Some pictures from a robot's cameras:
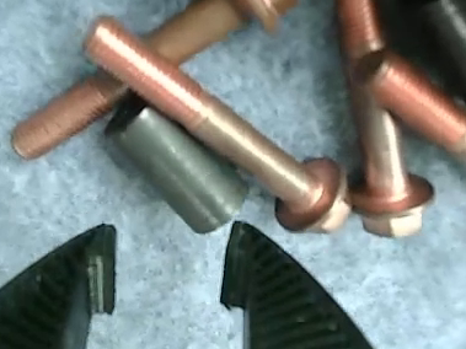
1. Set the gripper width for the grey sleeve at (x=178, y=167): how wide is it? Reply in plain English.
The true width of the grey sleeve at (x=178, y=167) is 1.4 centimeters.
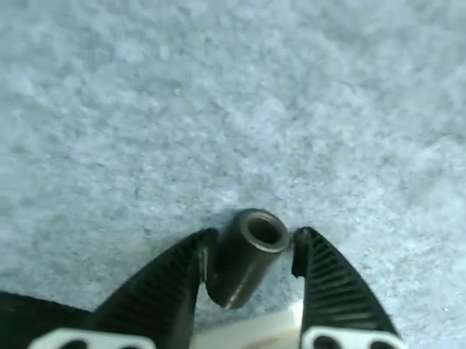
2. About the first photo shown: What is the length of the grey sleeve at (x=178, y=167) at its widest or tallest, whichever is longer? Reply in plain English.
The object referred to as the grey sleeve at (x=178, y=167) is roughly 3.7 centimeters long.
